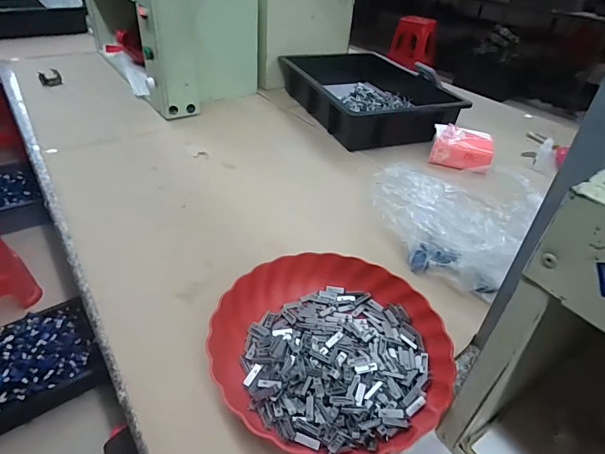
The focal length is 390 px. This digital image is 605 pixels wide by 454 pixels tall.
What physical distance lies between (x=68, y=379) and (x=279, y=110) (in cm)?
93.7

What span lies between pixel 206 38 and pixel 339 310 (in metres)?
0.804

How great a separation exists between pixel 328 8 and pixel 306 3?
0.066 metres

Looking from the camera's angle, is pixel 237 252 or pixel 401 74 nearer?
pixel 237 252

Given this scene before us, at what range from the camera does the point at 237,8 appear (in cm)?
96.4

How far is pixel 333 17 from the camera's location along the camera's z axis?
1115 millimetres

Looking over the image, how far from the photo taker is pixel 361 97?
0.946 meters

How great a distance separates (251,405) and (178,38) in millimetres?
767

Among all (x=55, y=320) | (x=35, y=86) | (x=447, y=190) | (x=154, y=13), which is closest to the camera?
(x=447, y=190)

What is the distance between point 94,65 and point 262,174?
751 mm

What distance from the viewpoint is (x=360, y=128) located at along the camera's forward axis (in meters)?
0.816

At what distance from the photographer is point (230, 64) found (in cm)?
104.1

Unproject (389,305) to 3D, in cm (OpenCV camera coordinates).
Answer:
(10.7, 9.6, 48.1)

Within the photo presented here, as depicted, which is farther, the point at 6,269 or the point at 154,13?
the point at 6,269

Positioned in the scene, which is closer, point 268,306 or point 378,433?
point 378,433

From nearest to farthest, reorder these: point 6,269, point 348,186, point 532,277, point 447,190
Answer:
point 532,277 < point 447,190 < point 348,186 < point 6,269

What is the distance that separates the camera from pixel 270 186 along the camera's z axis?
2.341 feet

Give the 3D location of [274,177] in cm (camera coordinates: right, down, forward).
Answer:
(-5.4, -9.3, 74.1)

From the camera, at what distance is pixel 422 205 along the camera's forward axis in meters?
0.547

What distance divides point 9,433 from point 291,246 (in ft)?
3.248

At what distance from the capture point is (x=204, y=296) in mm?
494

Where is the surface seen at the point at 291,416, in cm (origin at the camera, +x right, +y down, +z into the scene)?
(-1.1, 17.7, 36.5)

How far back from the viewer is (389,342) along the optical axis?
449 mm
